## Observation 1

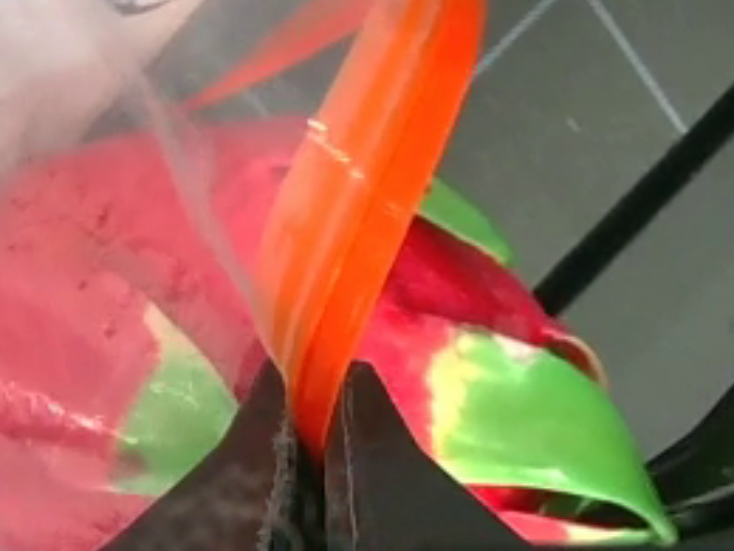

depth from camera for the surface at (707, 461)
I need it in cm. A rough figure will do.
I'd say 18cm.
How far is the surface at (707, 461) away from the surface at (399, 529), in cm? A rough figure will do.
Around 10cm, point to point.
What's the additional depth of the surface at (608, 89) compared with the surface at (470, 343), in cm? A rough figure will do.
About 21cm.
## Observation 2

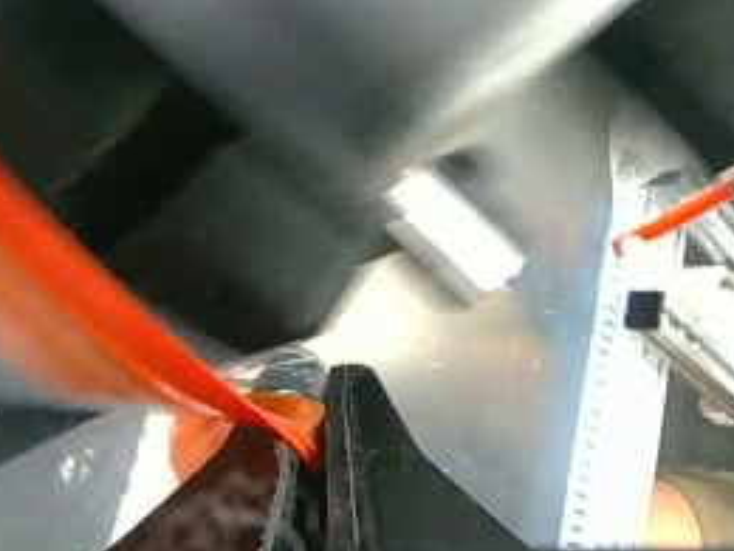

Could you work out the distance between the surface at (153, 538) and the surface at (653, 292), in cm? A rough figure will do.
Looks like 76cm.
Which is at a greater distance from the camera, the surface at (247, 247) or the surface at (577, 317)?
The surface at (577, 317) is the more distant one.
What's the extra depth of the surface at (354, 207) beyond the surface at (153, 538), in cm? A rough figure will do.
Depth difference is 3cm.
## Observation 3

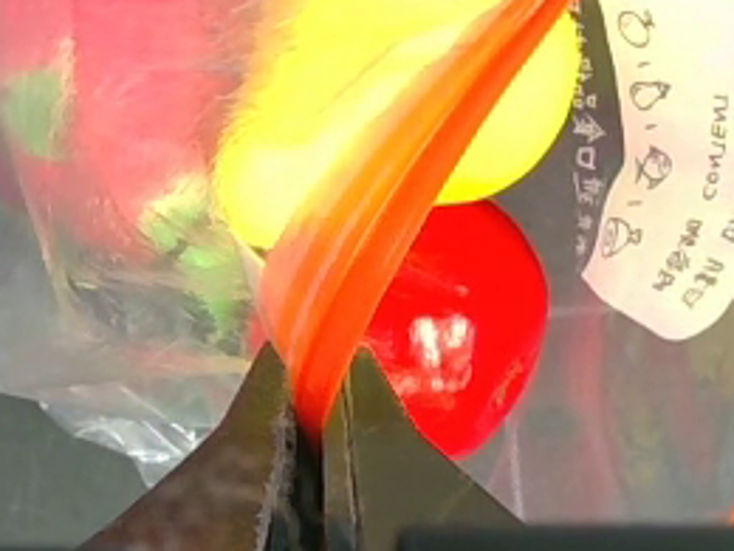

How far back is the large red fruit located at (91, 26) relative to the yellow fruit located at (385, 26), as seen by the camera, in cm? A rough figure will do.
5cm behind.
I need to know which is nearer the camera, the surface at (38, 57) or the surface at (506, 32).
The surface at (506, 32).
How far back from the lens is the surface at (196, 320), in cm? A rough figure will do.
About 28cm from the camera.
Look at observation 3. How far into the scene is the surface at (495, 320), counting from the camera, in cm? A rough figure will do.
Somewhere near 27cm.
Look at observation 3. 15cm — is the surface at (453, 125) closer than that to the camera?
Yes.
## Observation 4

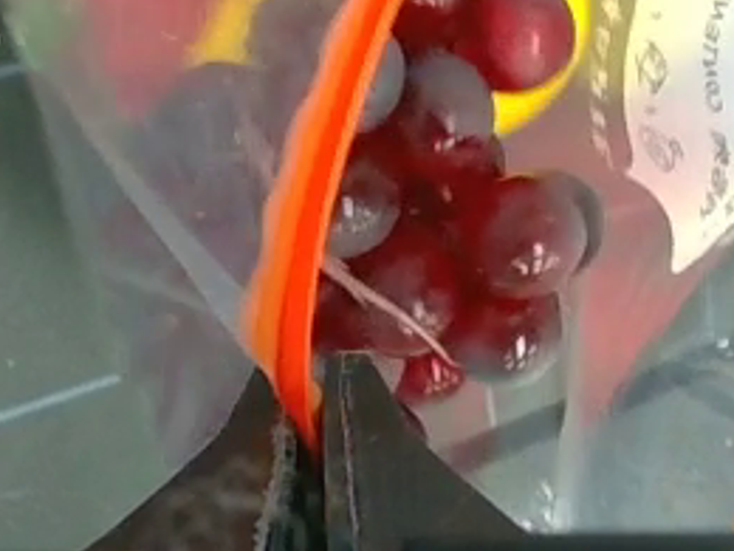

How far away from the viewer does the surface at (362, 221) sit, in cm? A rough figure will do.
Somewhere near 17cm.
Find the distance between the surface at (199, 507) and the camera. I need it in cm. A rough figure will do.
The depth is 9cm.
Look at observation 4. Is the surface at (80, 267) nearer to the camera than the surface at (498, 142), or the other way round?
Looks like the surface at (498, 142).
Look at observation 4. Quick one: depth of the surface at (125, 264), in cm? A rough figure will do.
36cm.
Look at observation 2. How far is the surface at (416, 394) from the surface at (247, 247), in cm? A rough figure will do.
That's roughly 49cm.
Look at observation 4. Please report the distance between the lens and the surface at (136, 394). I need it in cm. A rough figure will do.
The surface at (136, 394) sits about 38cm away.
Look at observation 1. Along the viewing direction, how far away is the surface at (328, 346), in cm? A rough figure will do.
About 13cm.
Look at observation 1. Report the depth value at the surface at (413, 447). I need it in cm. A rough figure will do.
Somewhere near 11cm.
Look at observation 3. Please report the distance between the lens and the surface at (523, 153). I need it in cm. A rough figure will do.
25cm or so.
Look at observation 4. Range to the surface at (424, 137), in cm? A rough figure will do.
Roughly 18cm from the viewpoint.
